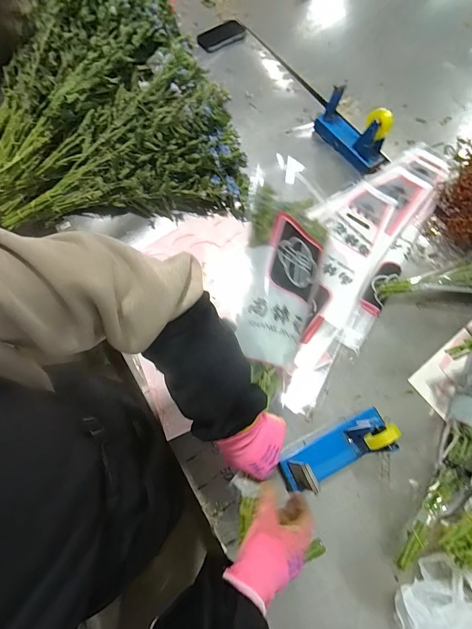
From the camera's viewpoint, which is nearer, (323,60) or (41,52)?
(41,52)

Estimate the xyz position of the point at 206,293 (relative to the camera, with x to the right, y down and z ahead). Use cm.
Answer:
(-3.5, -2.5, 37.3)

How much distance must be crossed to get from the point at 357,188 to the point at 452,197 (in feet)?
0.74

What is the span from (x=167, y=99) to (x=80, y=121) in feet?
0.70

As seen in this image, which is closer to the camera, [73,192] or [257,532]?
[257,532]

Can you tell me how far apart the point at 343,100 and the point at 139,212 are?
672mm

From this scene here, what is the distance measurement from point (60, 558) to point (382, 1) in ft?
5.62

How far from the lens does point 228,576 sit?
0.34m

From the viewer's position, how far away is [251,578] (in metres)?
0.34

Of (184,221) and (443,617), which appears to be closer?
(443,617)

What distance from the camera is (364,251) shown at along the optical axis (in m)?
0.72

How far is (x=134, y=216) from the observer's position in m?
0.76

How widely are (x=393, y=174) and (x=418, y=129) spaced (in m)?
0.19

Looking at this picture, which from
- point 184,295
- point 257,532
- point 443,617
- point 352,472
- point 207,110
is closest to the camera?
point 184,295

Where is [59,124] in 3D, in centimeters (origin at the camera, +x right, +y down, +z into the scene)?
(-41.6, -44.9, 73.8)

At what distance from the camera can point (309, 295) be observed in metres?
0.55

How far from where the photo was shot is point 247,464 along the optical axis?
1.344 ft

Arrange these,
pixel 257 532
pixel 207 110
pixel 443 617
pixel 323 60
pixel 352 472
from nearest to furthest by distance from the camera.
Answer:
1. pixel 257 532
2. pixel 443 617
3. pixel 352 472
4. pixel 207 110
5. pixel 323 60

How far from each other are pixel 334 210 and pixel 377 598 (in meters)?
0.75

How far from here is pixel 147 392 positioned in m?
0.63

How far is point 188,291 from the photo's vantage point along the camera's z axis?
0.34 m

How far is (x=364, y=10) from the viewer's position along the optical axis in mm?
1153

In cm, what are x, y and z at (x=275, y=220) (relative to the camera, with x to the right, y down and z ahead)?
(6.9, -16.4, 54.6)
